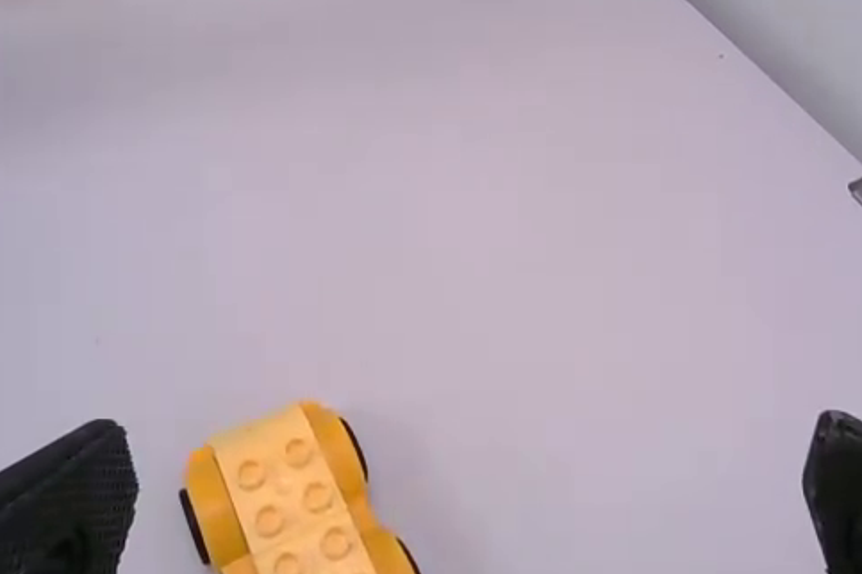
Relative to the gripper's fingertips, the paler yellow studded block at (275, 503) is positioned 6.1 cm to the left, 11.2 cm down and 8.7 cm forward.
